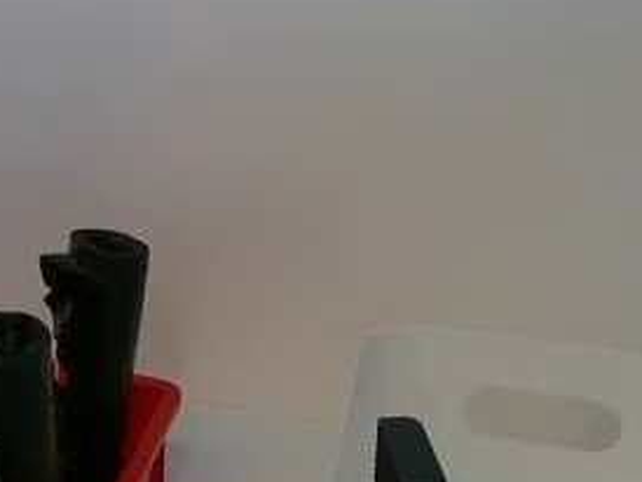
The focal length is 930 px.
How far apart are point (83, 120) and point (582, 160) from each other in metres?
0.305

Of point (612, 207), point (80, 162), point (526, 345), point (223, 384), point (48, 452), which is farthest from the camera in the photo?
point (223, 384)

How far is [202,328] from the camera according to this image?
636 mm

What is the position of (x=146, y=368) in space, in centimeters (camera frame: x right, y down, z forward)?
(-12.5, 9.1, 65.6)

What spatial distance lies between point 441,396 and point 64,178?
0.913 ft

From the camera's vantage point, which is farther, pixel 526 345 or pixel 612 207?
pixel 612 207

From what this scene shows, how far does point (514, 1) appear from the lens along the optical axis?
20.62 inches

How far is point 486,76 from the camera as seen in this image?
542 millimetres

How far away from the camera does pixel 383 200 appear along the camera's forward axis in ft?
1.907

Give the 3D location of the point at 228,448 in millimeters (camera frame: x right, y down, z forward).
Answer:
(-61, 135, 611)

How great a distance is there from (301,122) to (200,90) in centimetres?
6.6

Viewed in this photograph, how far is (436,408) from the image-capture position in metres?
0.532

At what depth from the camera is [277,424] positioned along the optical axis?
637 mm

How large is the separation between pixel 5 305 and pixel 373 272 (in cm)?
26.7

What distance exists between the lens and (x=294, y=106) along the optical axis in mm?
565

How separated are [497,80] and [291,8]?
0.125 meters

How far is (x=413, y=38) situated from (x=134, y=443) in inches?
10.94

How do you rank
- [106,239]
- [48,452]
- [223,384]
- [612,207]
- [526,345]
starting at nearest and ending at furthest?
[48,452], [106,239], [526,345], [612,207], [223,384]

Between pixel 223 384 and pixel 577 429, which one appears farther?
pixel 223 384

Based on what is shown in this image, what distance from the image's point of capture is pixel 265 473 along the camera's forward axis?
0.586m

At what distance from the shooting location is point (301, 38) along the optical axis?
0.547m

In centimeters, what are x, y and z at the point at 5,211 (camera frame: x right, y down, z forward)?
(-22.0, -2.0, 62.2)

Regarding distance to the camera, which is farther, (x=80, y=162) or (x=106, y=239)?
(x=80, y=162)
